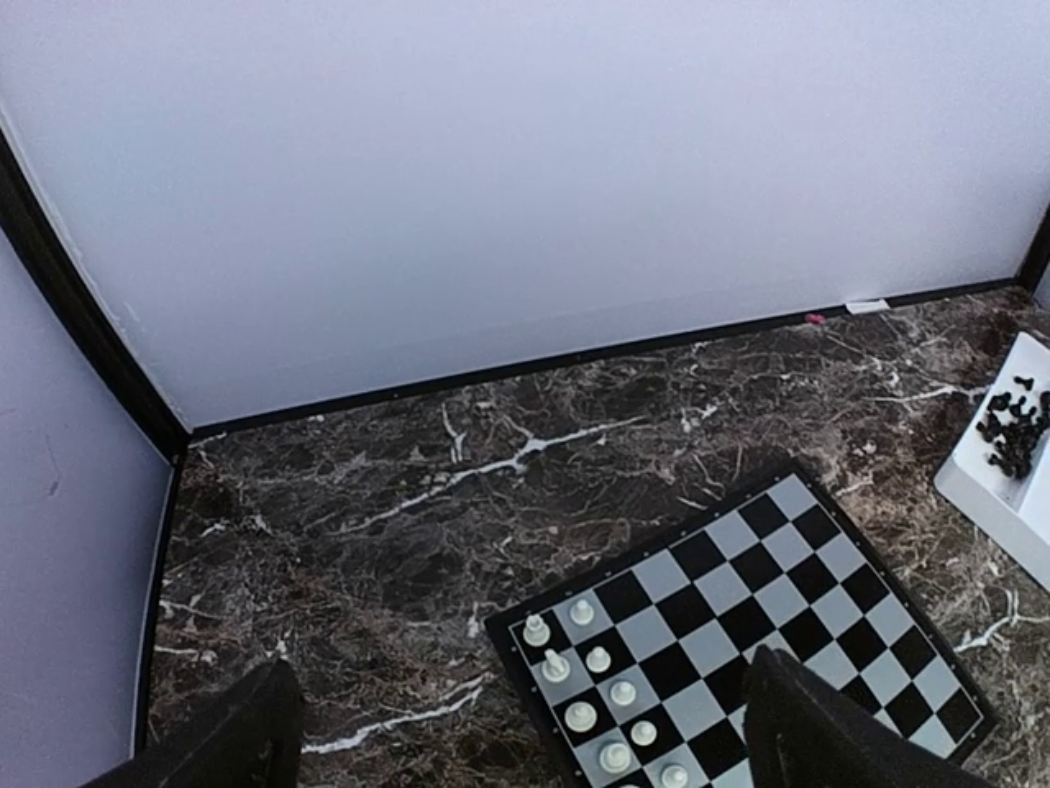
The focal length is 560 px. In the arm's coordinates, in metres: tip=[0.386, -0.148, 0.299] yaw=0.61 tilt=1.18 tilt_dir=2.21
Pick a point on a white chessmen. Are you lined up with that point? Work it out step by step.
White chessmen: pixel (537, 632)
Spot straight below the gripper: below the picture
Error right in the picture ~ -0.007 m
Error up in the picture ~ 0.103 m
Picture right, in the arm's axes = (cos(yaw), sin(yaw)) = (cos(0.61), sin(0.61)) = (0.820, 0.573)
Picture up, in the arm's axes = (-sin(yaw), cos(yaw)) = (-0.573, 0.820)
Move = error right * picture right + error up * picture up = -0.007 * (0.820, 0.573) + 0.103 * (-0.573, 0.820) = (-0.065, 0.080) m
Goal = tip + move = (0.386, -0.148) + (-0.065, 0.080) = (0.321, -0.068) m
Distance to move = sqrt((-0.065)**2 + 0.080**2) = 0.103 m
Lined up (within 0.02 m)? 0.103 >= 0.02, so no
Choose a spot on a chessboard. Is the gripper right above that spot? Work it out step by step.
Chessboard: pixel (625, 657)
Spot straight below the gripper: below the picture
Error right in the picture ~ 0.050 m
Error up in the picture ~ 0.087 m
Picture right, in the arm's axes = (cos(yaw), sin(yaw)) = (cos(0.61), sin(0.61)) = (0.820, 0.573)
Picture up, in the arm's axes = (-sin(yaw), cos(yaw)) = (-0.573, 0.820)
Move = error right * picture right + error up * picture up = 0.050 * (0.820, 0.573) + 0.087 * (-0.573, 0.820) = (-0.009, 0.100) m
Goal = tip + move = (0.386, -0.148) + (-0.009, 0.100) = (0.377, -0.048) m
Distance to move = sqrt((-0.009)**2 + 0.100**2) = 0.100 m
Lined up (within 0.02 m)? 0.100 >= 0.02, so no
